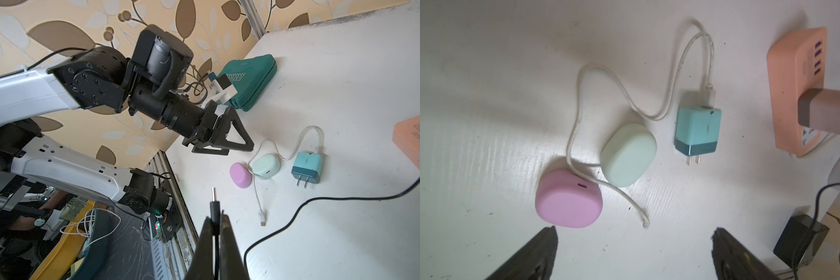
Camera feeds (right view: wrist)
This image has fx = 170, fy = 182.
Input: How wide is the pink case located at [568, 202], so I know how far to open the claw, in cm? Roughly is fine.
Output: ~6 cm
Input: Quick one: depth of the pink case located at [568, 202], in cm? Roughly is fine.
Output: ~14 cm
